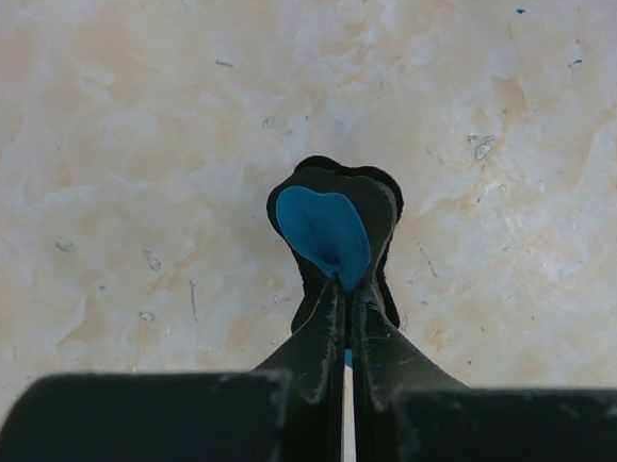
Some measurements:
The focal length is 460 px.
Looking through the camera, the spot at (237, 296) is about 21.0 cm away.
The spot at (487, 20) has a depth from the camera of 19.7 cm.
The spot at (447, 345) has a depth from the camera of 20.8 cm.
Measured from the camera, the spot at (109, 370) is 21.4 cm away.
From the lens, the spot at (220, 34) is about 20.2 cm away.
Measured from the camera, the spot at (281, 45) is 20.1 cm away.
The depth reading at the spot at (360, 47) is 20.0 cm.
